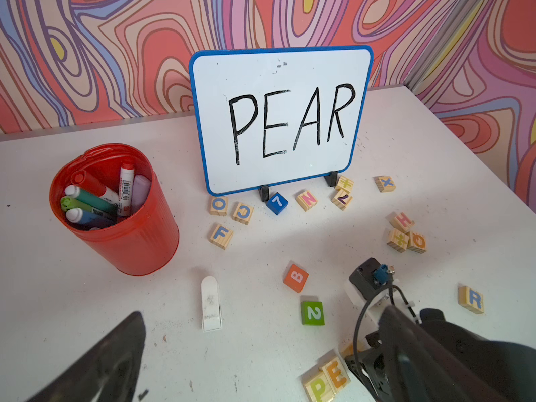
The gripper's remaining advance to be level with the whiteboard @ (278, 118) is thirty-three centimetres.
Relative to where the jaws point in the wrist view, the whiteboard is three centimetres up.
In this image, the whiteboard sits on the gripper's right.
